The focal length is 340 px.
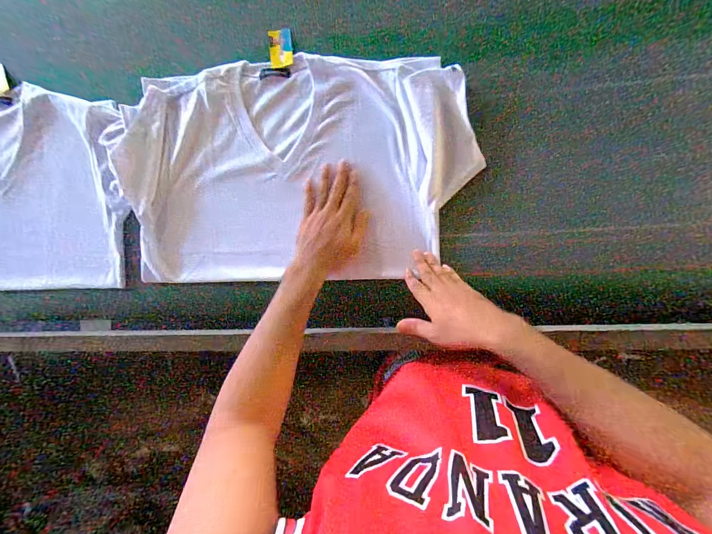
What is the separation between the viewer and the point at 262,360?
18.01 inches

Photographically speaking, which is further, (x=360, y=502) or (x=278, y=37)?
(x=278, y=37)

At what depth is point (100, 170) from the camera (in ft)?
1.994

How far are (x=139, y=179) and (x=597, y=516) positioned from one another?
0.724 metres

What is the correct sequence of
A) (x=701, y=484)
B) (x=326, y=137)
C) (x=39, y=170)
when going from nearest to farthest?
(x=701, y=484) < (x=326, y=137) < (x=39, y=170)

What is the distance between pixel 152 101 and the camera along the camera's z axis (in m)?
0.590

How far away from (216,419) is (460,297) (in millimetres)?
343

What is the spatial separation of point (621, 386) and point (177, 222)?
0.673 m

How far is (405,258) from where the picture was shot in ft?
1.798

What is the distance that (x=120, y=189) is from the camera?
60.0cm

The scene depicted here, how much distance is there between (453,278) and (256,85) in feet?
1.498

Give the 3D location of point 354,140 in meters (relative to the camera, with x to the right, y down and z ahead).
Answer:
(-0.002, -0.210, 0.569)

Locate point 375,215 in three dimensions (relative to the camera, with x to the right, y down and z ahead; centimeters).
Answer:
(3.1, -8.3, 55.9)

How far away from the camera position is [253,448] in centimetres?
37.7

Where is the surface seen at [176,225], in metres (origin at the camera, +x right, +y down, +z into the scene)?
(-0.314, -0.073, 0.600)

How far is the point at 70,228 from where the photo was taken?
2.418 feet

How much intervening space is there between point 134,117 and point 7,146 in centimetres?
28.9

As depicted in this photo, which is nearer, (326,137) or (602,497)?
(602,497)

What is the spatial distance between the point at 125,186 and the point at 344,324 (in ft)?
1.481

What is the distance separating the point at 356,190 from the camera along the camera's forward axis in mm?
562

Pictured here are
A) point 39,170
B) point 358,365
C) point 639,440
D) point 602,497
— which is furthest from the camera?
point 39,170

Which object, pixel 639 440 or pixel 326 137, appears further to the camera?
pixel 326 137

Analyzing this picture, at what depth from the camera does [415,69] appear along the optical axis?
541 mm
